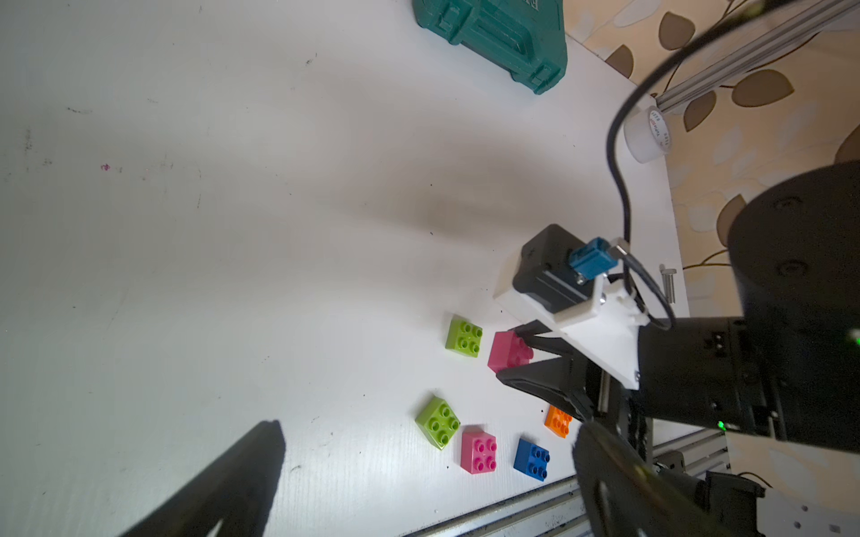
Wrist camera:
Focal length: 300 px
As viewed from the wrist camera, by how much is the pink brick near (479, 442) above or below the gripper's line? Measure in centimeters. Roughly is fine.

20 centimeters down

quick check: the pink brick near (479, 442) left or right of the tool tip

Right

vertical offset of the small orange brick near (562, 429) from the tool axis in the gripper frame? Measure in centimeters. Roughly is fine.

26 centimeters down

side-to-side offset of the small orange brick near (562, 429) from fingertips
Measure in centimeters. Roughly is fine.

17 centimeters right

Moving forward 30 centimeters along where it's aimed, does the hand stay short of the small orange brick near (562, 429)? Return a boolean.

False

